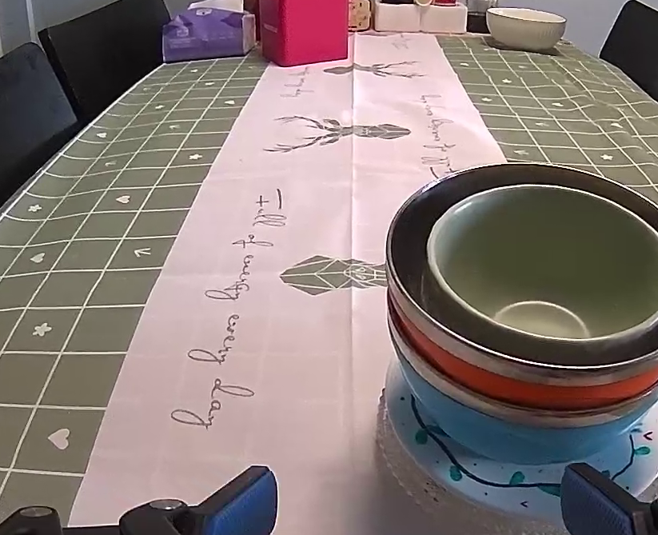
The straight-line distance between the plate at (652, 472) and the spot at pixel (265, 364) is 21.6 cm.
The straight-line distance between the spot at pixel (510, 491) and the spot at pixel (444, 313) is 9.6 cm.
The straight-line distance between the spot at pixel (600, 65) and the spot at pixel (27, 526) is 110.4 cm.
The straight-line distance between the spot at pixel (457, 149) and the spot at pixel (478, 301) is 39.0 cm.
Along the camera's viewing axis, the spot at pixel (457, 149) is 60.1 cm out.
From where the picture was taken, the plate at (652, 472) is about 22.9 cm away.
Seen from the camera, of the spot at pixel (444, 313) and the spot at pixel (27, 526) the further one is the spot at pixel (444, 313).
